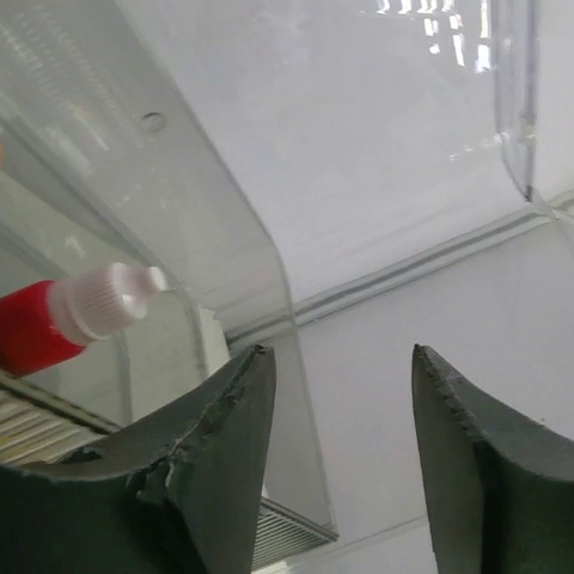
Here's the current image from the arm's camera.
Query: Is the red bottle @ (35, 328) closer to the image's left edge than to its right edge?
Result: yes
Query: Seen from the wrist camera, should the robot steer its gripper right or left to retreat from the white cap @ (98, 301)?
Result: right
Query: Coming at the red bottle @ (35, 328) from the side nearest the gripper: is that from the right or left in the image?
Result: right
